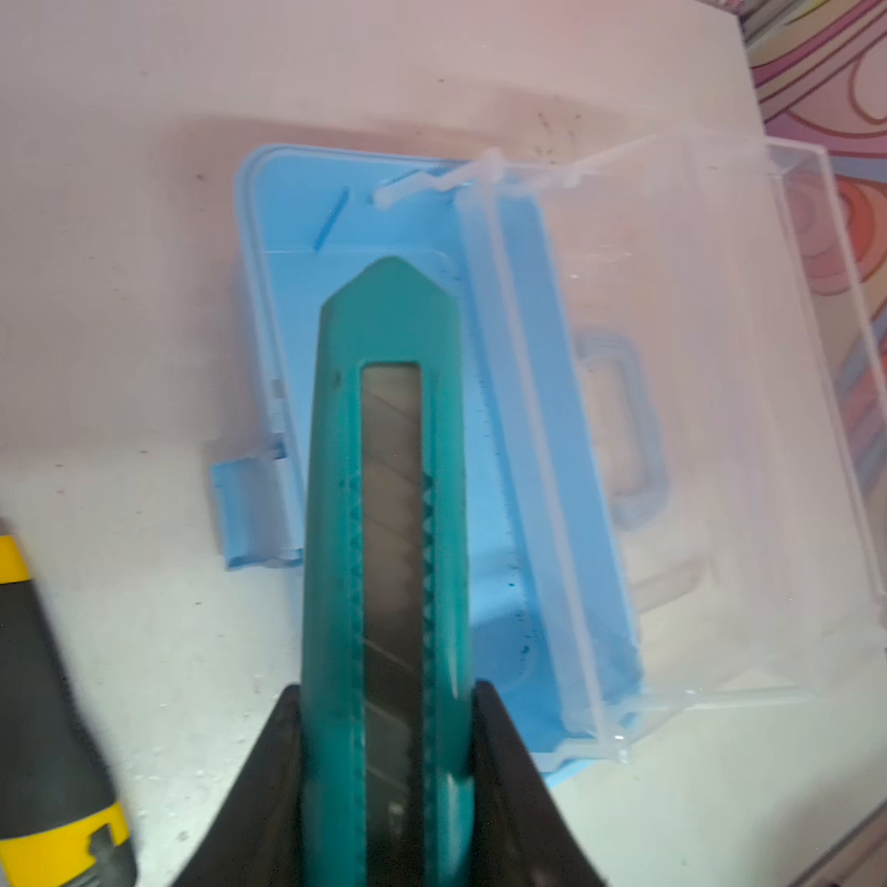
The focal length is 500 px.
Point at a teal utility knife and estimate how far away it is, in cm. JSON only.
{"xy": [389, 805], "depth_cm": 6.9}
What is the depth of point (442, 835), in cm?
6.4
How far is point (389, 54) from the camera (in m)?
0.323
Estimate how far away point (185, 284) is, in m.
0.249
